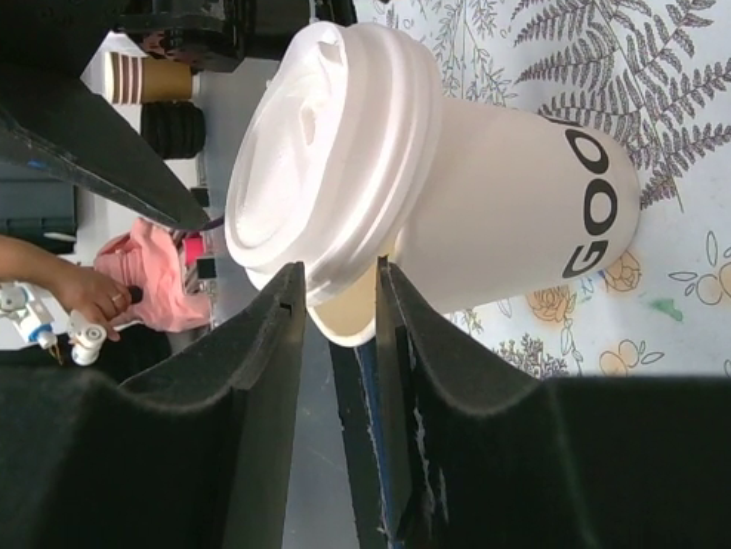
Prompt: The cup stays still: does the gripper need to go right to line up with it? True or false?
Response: true

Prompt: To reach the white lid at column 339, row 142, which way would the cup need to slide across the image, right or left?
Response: left

